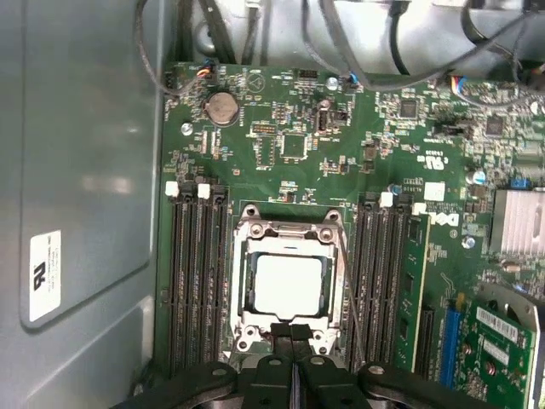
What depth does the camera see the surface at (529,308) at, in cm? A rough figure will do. About 17 cm
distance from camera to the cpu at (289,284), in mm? About 225 mm
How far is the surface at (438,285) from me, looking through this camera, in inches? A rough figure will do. About 9 in
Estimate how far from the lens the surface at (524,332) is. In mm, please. About 165 mm
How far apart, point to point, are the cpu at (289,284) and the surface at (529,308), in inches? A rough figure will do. About 5 in
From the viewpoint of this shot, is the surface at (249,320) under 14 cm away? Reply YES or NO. NO
